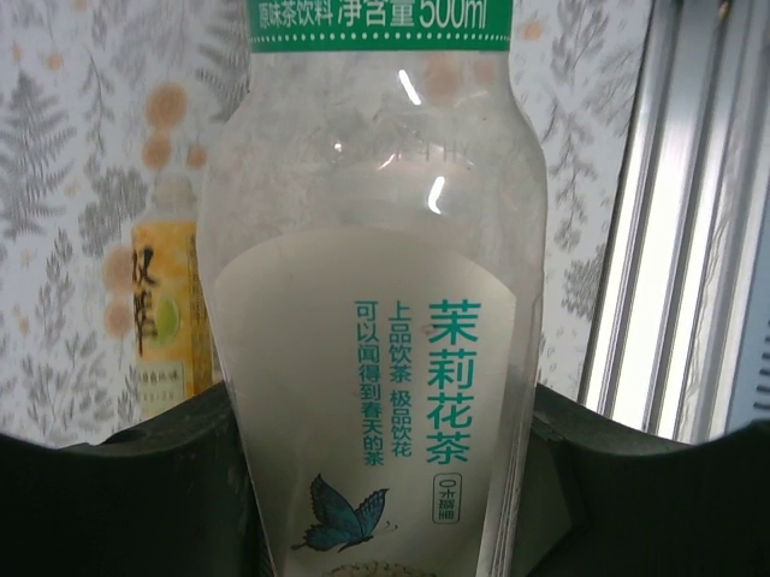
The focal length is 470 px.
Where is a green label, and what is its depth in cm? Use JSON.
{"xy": [284, 24], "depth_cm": 6.5}
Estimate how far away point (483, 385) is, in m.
0.069
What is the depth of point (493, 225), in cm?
6.5
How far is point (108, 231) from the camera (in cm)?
40.9
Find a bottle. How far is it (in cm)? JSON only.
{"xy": [373, 219], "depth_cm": 6.2}
